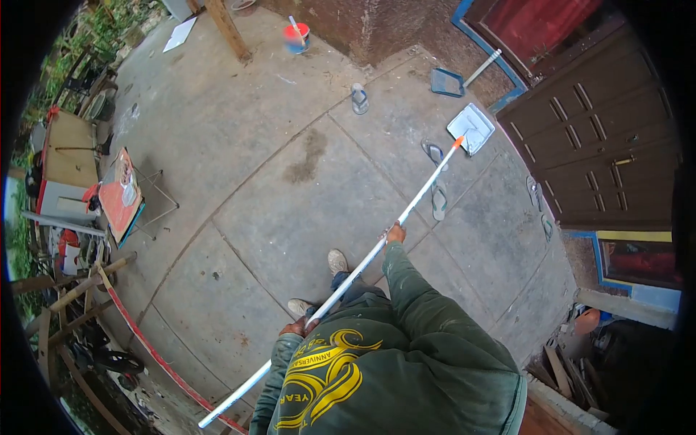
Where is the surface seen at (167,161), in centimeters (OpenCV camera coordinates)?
(-141.4, -45.8, 129.5)

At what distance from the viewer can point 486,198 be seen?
4.484 feet

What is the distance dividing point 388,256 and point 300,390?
41.9cm

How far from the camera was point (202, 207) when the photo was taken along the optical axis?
126.3 cm

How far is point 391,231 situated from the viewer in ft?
2.18

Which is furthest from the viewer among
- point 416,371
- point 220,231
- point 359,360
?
point 220,231

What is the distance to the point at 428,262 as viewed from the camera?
1.32 metres

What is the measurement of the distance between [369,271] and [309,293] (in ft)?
1.28

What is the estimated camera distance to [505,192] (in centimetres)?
135.0

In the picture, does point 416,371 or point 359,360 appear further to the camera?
point 359,360

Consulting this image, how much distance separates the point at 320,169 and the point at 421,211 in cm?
66.5

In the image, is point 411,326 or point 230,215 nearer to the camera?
point 411,326

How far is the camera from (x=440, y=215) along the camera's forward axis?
1316 mm

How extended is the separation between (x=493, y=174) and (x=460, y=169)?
32.6cm

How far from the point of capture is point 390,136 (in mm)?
1329

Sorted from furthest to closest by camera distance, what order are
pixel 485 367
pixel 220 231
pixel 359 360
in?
pixel 220 231 > pixel 359 360 > pixel 485 367

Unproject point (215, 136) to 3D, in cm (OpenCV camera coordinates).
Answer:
(-91.3, -57.7, 127.6)

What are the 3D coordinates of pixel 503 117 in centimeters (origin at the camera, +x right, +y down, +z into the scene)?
(122.1, -80.2, 129.8)

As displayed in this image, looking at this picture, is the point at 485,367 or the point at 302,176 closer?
the point at 485,367

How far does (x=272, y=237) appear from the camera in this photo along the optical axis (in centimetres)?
128.8

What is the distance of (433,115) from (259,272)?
61.04 inches

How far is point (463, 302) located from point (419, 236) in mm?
607

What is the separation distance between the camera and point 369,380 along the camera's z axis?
9.02 inches
